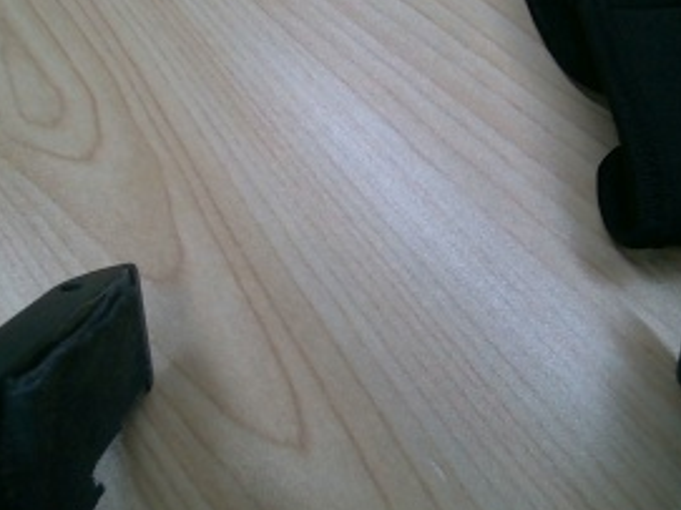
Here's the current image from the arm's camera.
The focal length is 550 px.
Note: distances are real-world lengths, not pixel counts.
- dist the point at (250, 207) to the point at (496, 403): 6.0cm
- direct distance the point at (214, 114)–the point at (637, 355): 9.9cm
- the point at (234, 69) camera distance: 12.8cm
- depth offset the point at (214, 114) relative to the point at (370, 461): 3.2cm
